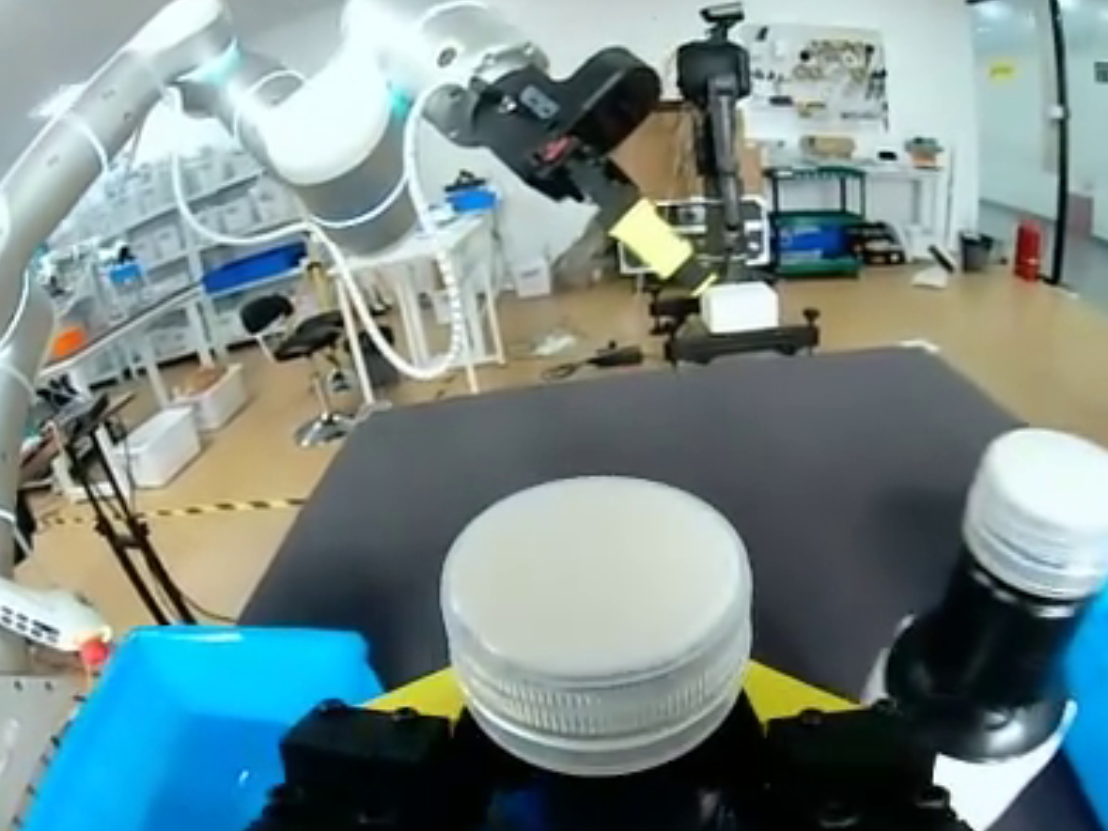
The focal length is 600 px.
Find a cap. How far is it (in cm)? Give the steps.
Location: (596, 592)
Edges: (446, 625), (748, 625)
Apparent size = 748 - 446 = 302 px
Actual size ≈ 4.2 cm
Depth = focal length × actual size / apparent size = 600 × 4.2 / 302 = 8.3 cm
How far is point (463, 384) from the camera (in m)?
2.68
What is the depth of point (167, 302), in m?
2.29
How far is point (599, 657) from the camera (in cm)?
7.1
